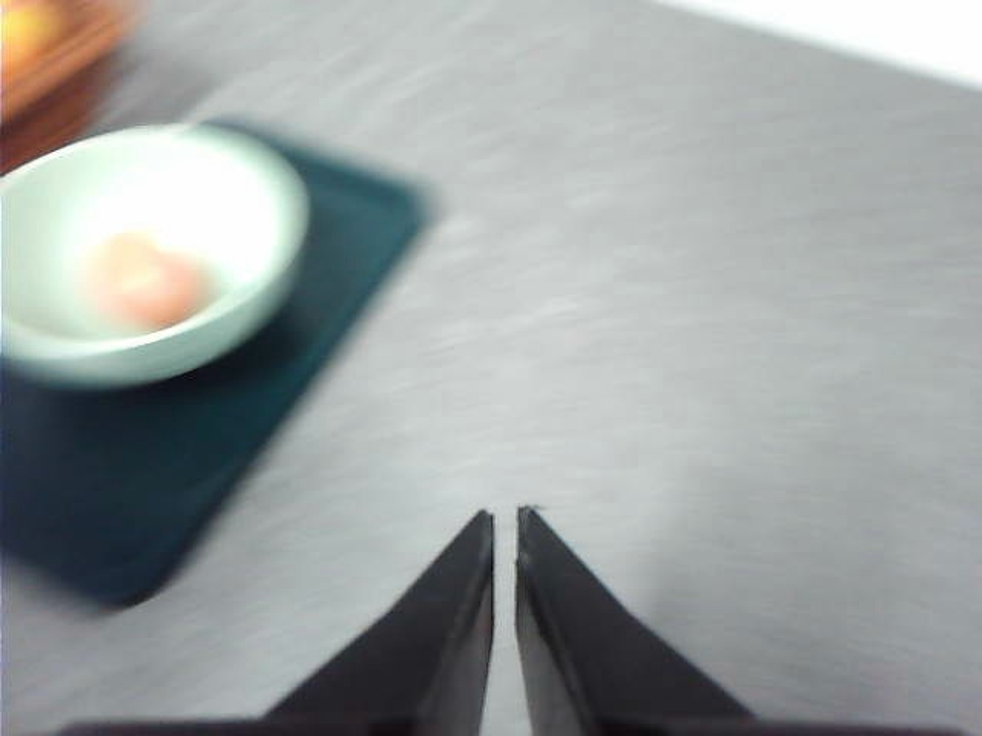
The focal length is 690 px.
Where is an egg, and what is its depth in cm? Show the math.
Location: (148, 287)
Opposite edges: (123, 321), (163, 250)
Apparent size = √((163 - 123)² + (321 - 250)²) = 81 px
Physical size ≈ 3.7 cm
Distance = focal length × physical size / apparent size = 690 × 3.7 / 81 = 31.5 cm
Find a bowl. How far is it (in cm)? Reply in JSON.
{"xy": [217, 195], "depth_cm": 33.7}
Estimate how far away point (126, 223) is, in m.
0.34
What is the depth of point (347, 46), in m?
0.51
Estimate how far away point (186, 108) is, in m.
0.45
